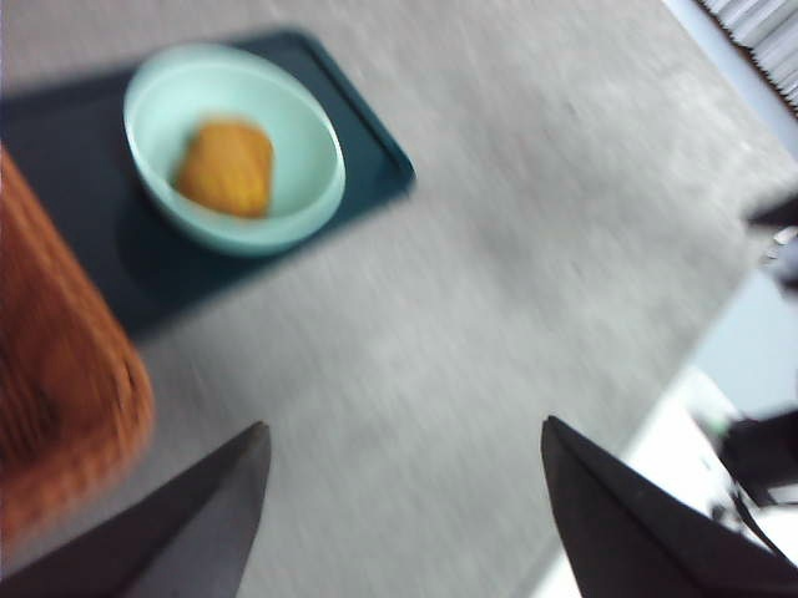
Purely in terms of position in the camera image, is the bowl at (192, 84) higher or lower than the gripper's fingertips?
higher
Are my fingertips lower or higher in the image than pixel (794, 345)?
lower
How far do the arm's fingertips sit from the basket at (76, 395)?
roughly 8.0 inches
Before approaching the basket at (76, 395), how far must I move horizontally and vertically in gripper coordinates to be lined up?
left: 5.9 inches; down: 2.4 inches
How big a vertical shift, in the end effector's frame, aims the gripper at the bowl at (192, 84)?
up: 2.9 inches
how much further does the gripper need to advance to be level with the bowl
roughly 10.5 inches
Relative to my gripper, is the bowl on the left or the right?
left
